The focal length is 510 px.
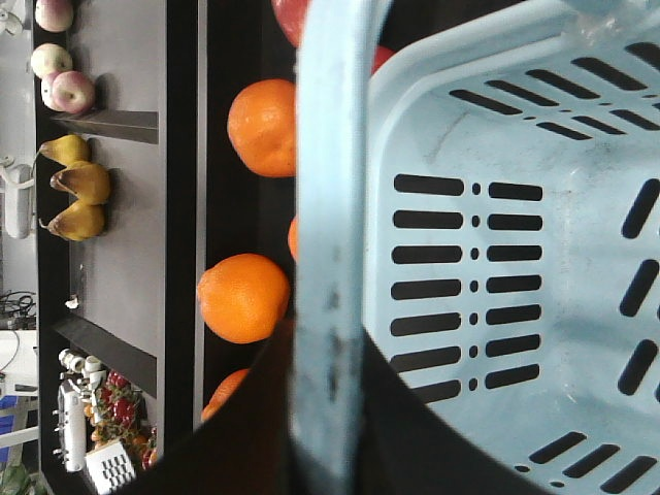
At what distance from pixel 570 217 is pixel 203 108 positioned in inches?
15.40

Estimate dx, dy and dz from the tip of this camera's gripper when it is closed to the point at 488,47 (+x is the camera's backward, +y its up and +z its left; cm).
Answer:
(-5.8, 9.2, -5.8)

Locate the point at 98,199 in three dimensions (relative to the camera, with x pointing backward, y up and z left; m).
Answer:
(-0.956, 0.051, 0.410)

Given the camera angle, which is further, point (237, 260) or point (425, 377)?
point (237, 260)

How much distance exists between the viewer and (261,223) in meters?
0.59

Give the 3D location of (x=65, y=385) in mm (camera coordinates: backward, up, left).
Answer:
(-1057, -325, 519)

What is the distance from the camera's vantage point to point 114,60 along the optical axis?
93.6cm

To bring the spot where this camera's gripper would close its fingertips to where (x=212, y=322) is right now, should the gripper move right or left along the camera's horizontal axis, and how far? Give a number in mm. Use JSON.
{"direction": "left", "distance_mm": 107}

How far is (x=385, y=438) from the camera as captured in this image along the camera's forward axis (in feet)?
0.22

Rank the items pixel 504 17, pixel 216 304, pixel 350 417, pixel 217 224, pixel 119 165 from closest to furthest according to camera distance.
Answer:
pixel 350 417 < pixel 504 17 < pixel 216 304 < pixel 217 224 < pixel 119 165

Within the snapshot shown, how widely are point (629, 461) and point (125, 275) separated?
846mm

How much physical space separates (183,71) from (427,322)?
1.647 ft

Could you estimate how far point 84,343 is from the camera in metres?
1.01

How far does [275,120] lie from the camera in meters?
0.45

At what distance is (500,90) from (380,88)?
5.1 centimetres

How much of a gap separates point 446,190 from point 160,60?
0.49 meters

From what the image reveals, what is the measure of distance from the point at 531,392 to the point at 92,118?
894 mm

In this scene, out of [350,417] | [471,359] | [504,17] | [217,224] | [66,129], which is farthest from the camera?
[66,129]

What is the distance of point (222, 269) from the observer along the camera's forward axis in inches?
20.44

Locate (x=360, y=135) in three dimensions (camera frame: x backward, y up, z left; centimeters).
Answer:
(-7.8, 1.4, -0.6)

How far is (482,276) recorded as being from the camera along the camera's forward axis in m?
0.27

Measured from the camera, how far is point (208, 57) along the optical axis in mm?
542

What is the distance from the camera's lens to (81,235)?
1002 millimetres

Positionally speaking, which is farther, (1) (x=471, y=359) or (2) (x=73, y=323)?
(2) (x=73, y=323)

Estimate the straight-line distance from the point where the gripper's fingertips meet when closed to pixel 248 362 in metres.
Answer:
0.51

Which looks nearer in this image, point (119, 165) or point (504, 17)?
point (504, 17)

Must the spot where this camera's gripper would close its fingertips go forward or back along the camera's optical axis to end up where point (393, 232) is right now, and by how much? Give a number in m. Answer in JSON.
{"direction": "forward", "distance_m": 0.112}
